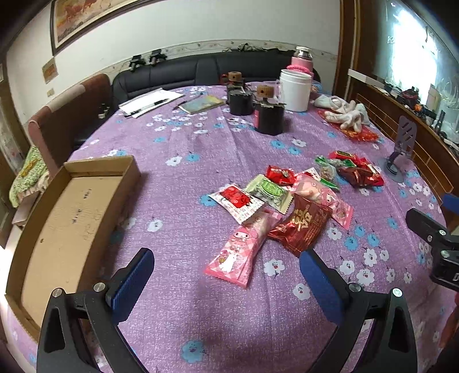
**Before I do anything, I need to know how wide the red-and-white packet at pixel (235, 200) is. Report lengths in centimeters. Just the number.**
3

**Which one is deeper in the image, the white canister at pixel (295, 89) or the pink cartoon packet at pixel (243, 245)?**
white canister

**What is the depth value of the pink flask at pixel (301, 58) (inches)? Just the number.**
14

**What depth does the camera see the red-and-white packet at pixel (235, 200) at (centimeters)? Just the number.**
19

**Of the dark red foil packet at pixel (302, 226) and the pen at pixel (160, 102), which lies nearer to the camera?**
dark red foil packet

